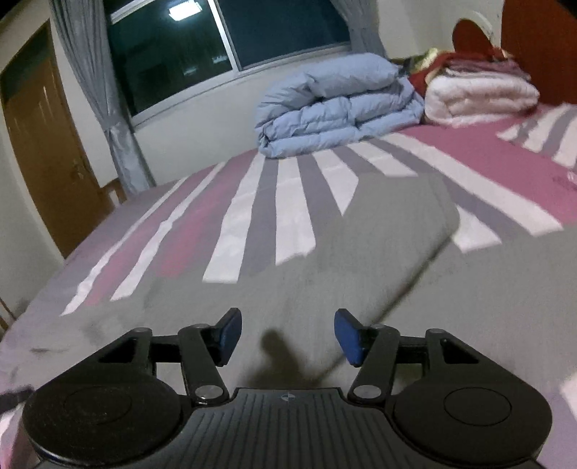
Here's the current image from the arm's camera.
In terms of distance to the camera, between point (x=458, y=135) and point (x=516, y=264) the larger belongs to point (x=458, y=135).
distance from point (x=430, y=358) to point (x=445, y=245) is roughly 23 cm
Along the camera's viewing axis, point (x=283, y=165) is 73 cm out.
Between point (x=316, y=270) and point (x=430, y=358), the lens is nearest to point (x=430, y=358).
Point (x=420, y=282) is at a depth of 23 cm.
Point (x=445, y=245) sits 26 cm from the camera.
